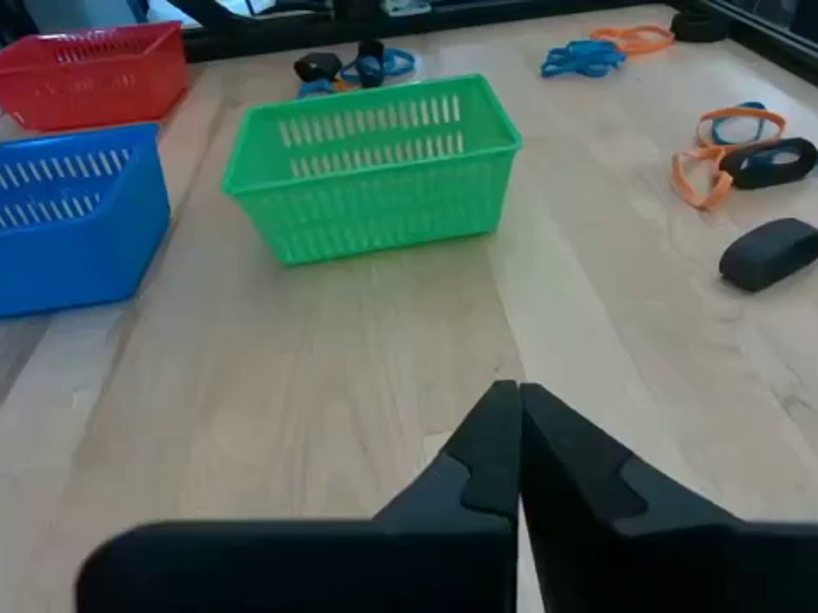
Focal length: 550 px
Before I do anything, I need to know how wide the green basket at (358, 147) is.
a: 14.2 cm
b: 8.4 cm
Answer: a
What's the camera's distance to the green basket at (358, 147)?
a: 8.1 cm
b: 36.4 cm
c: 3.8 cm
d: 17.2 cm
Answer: b
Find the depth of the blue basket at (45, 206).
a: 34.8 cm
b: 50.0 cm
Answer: a
